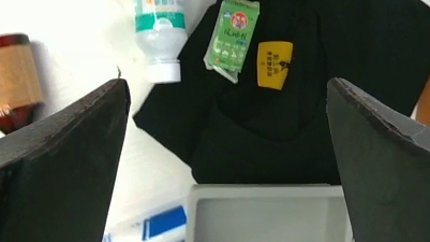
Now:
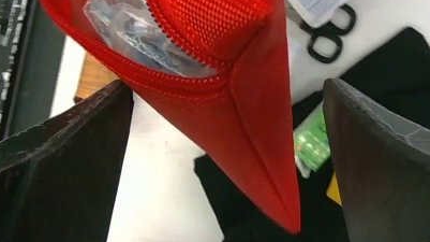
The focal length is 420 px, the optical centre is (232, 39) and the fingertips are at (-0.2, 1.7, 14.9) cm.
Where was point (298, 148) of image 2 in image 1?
[217, 60]
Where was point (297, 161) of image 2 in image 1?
[220, 71]
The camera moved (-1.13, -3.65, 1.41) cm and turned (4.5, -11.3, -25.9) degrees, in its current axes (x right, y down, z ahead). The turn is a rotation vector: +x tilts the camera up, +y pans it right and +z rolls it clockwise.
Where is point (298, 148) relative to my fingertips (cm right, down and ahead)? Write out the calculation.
In image 1: (217, 60)
Lens distortion: small
Corrected for the turn = (217, 60) rotated by (-4.5, 11.3, 25.9) degrees = (282, 102)
Disparity in y = 102 − 148 = -46 px
Pixels from centre = 102 − 39 = 63 px
Depth = (focal length × move down − pixels from centre × move ahead) / disparity = (420 × (-3.65) − 63 × 1.41) / (-46) = (-1533 − 88.83) / (-46) = -1621.83 / (-46) = 35.3 cm
Right of the camera = (x − centre x) × depth / focal length = (298 − 232) × 35.3 / 420 = 5.5 cm
Down from the camera = (y − centre y) × depth / focal length = (148 − 39) × 35.3 / 420 = 9.2 cm
Offset = (right, down, depth) − fingertips = (5.5, 9.2, 35.3) − (-0.2, 1.7, 14.9) = (5.7, 7.5, 20.4) cm
Between the fingers? no
